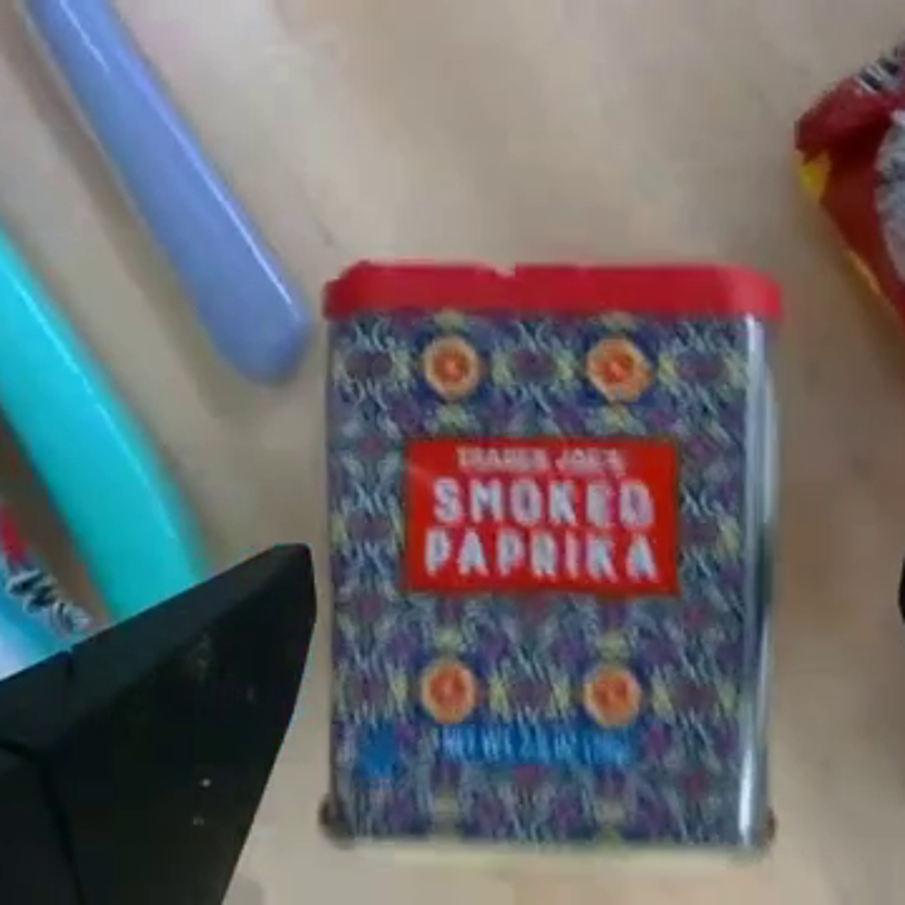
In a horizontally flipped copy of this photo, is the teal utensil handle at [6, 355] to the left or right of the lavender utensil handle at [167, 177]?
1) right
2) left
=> 1) right
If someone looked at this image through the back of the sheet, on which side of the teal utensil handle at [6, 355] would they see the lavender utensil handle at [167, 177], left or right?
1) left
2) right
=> 1) left
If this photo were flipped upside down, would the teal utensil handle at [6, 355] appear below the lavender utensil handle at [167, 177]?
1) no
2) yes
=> 1) no
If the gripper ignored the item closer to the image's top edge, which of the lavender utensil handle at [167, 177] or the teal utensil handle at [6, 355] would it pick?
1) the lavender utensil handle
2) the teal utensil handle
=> 2) the teal utensil handle
